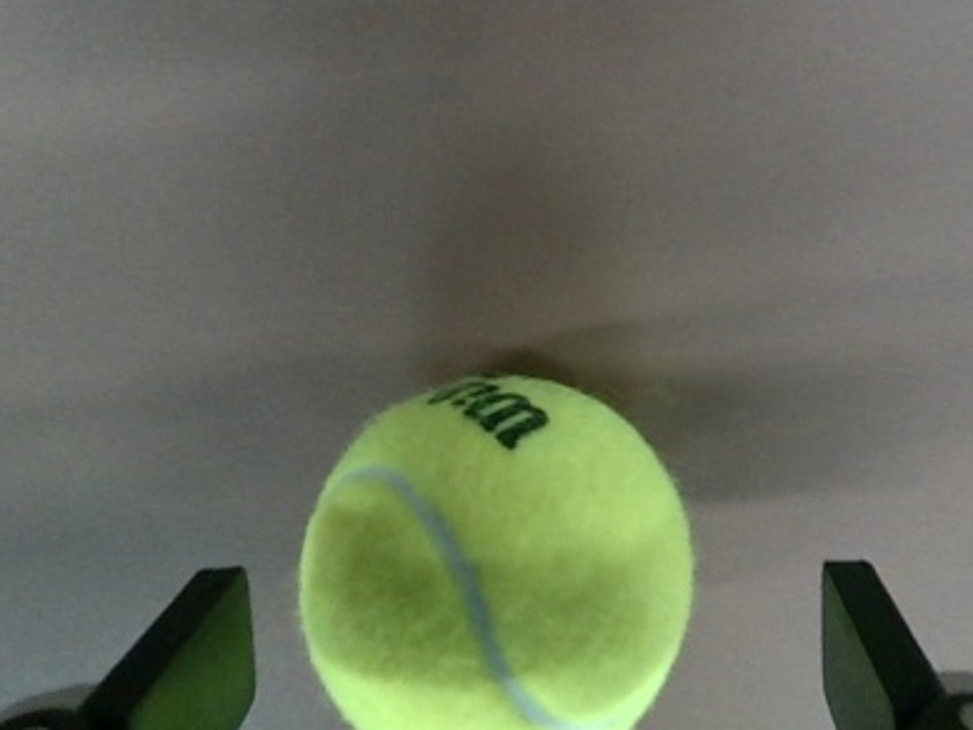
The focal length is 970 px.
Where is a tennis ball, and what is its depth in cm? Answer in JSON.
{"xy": [499, 563], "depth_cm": 13.6}
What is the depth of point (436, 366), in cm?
18.2
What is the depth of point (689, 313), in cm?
17.7
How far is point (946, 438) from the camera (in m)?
0.186
